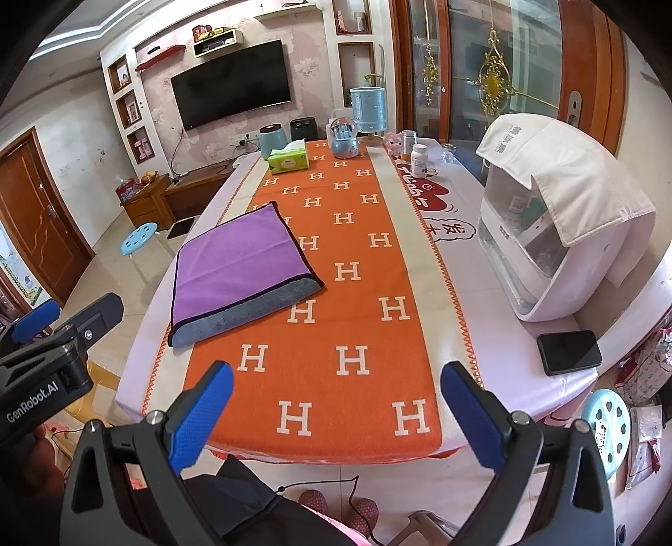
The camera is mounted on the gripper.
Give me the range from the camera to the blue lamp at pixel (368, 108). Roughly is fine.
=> 82 centimeters
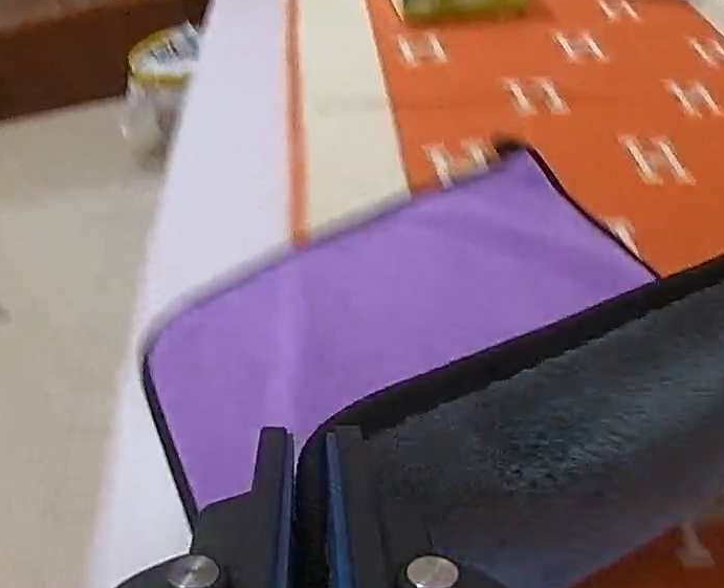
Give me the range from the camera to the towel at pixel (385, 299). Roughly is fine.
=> 36 centimeters
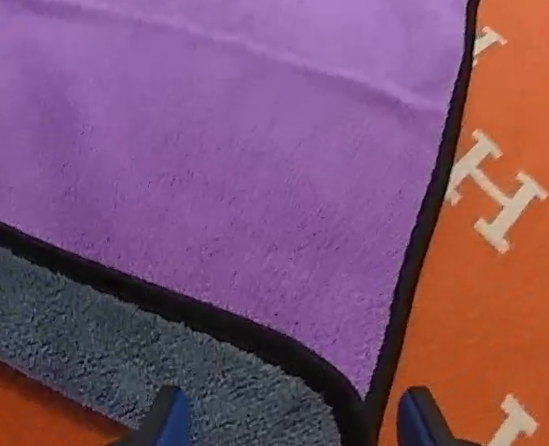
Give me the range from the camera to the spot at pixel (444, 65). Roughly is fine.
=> 24 centimeters
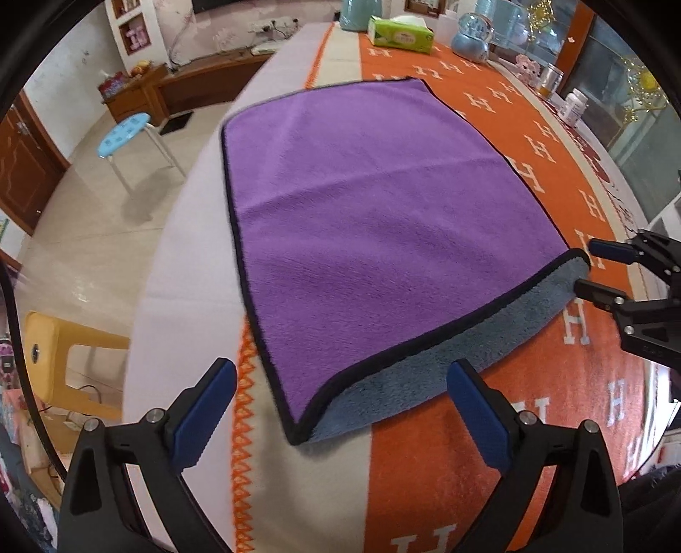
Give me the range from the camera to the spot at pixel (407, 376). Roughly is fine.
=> 13 centimeters
